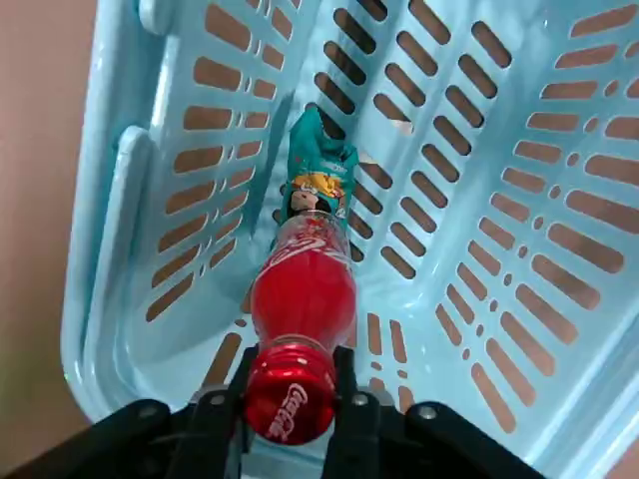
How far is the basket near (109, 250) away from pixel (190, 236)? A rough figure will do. About 7 cm.
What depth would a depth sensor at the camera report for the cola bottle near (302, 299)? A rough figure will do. The cola bottle near (302, 299) sits about 16 cm away.
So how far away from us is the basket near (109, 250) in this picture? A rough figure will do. Roughly 14 cm from the viewpoint.
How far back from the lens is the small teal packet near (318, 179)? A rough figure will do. About 28 cm.
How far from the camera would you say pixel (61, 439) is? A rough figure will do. Somewhere near 41 cm.
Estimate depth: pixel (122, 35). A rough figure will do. Around 12 cm.
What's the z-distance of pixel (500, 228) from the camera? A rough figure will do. Approximately 26 cm.
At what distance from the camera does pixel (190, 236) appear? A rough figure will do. 21 cm or so.
